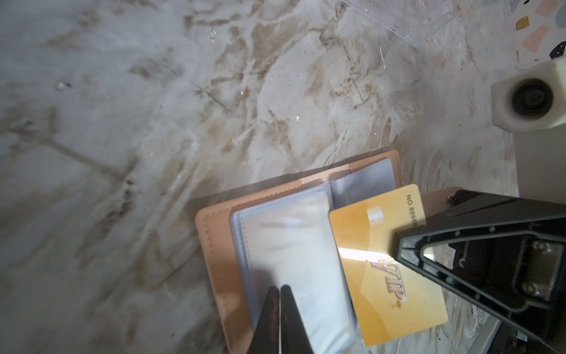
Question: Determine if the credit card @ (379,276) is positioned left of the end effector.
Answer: No.

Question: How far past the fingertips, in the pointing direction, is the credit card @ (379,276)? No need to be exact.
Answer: 21 millimetres from the fingertips.

